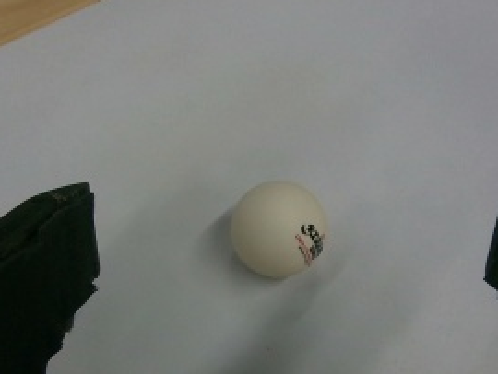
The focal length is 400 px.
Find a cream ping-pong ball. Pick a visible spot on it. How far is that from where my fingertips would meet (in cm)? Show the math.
Where the fingertips would meet: at (288, 212), depth ≈ 11.4 cm
Cream ping-pong ball: at (277, 220), depth ≈ 15.2 cm
Forward = object depth − fingertip depth = 15.2 − 11.4 = 3.8 cm
Right of the fingertips ≈ -0.1 cm
Down from the fingertips ≈ 0.5 cm
Total distance = √(forward² + right² + down²) = √(3.8² + (-0.1)² + 0.5²) = 3.8 cm
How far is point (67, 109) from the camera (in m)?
0.22
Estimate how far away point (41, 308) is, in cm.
6.8
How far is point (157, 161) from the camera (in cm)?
20.9
